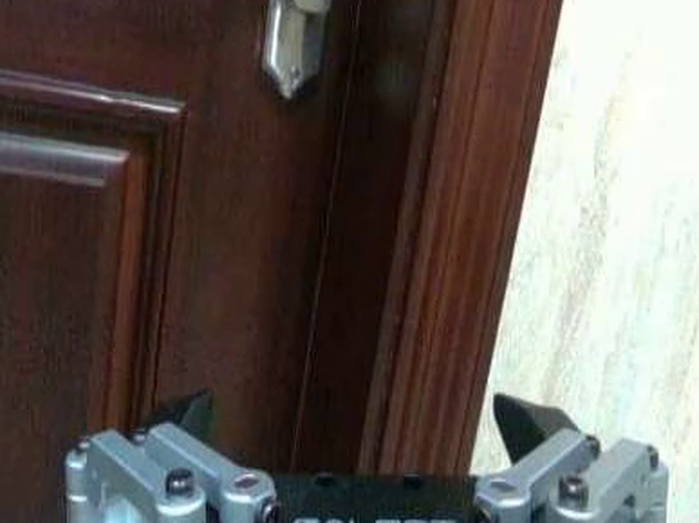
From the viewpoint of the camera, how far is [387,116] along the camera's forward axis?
0.39 meters

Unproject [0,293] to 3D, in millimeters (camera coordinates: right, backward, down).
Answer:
(-227, -374, 15)

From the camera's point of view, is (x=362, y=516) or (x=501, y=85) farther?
(x=501, y=85)

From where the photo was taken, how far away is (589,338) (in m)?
0.46

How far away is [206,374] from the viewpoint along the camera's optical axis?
44.7 cm

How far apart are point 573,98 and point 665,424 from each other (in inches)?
10.19

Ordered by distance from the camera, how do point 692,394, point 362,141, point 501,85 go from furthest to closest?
point 692,394, point 362,141, point 501,85

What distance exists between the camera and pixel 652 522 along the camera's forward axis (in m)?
0.16

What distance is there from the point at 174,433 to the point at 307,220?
11.88 inches

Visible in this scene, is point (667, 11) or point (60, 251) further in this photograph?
point (667, 11)

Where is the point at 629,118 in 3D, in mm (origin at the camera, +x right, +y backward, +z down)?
(200, -421, -77)

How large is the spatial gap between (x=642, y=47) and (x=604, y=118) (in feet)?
0.15

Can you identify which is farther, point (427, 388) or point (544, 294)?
point (544, 294)

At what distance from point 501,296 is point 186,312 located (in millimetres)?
221

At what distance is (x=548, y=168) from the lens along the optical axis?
1.315 ft

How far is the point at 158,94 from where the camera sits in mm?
382

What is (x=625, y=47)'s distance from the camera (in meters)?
0.40

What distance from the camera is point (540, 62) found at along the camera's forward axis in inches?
13.84

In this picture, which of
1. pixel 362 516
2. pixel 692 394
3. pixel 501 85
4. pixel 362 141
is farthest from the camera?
pixel 692 394

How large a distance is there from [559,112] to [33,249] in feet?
1.16

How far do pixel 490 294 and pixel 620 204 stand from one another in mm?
134

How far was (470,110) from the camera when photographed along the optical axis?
348 mm

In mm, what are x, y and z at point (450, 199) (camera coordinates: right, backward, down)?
(62, -358, -29)
